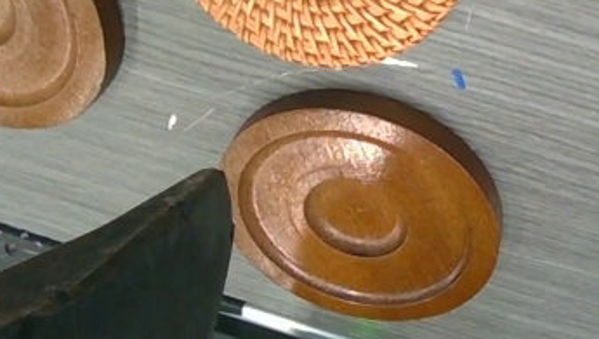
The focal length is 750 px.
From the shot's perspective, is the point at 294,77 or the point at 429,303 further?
the point at 429,303

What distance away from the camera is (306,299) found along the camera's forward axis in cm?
32.8

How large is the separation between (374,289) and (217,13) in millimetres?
131

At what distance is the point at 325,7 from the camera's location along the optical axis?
0.234m

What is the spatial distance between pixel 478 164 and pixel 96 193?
170mm

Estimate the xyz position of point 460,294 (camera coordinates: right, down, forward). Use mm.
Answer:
(64, 49, 294)

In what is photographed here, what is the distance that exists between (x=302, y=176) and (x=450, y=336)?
0.350 feet

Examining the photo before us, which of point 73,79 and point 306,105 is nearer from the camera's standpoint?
point 306,105

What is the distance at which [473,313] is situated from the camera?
1.040 ft

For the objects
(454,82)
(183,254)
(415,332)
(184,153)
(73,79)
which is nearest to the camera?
(183,254)

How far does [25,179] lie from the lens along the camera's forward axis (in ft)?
1.159

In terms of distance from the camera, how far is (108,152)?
323mm

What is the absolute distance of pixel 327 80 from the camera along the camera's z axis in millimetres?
261

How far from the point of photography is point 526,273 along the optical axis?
0.953ft

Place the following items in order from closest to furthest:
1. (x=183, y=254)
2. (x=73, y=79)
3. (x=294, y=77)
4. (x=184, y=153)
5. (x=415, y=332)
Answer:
(x=183, y=254), (x=294, y=77), (x=73, y=79), (x=184, y=153), (x=415, y=332)

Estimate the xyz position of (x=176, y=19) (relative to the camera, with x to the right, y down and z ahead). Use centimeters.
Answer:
(-4.1, -5.1, 26.5)

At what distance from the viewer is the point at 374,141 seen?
26.0 centimetres

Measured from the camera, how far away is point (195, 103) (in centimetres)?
28.9

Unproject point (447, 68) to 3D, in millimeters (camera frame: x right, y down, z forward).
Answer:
(48, -33, 240)

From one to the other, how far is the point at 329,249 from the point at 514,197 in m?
0.079

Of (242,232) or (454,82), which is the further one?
(242,232)

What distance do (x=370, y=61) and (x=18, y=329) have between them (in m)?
0.174

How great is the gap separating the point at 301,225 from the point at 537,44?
0.123m
